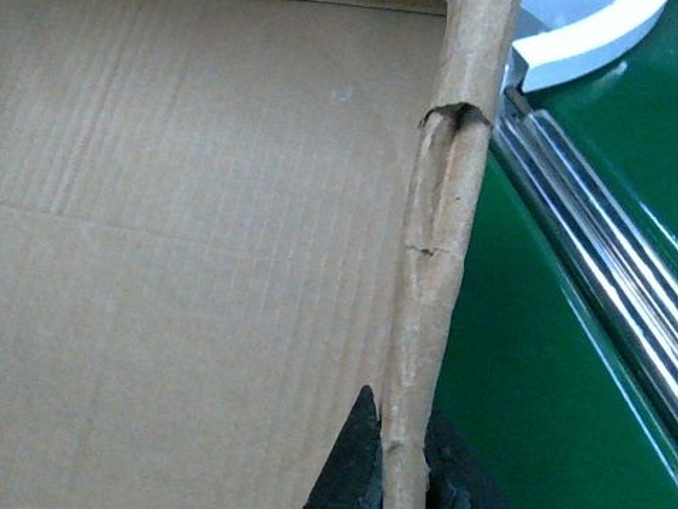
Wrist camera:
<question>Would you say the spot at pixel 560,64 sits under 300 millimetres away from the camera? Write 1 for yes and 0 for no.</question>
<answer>0</answer>
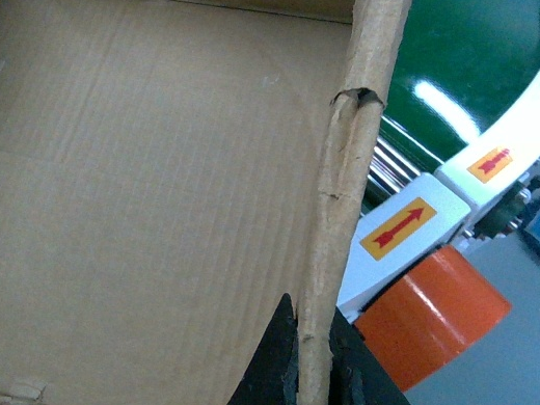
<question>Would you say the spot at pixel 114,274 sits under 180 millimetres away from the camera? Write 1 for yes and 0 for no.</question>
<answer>0</answer>
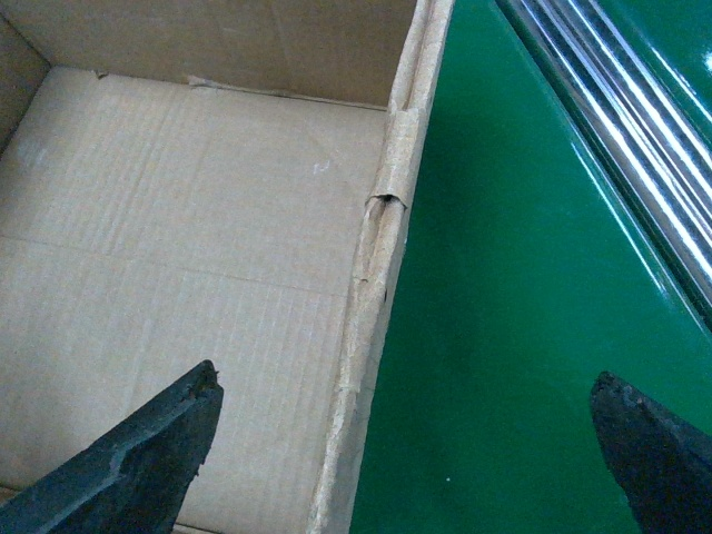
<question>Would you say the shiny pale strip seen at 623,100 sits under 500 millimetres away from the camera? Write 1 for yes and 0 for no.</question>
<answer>1</answer>
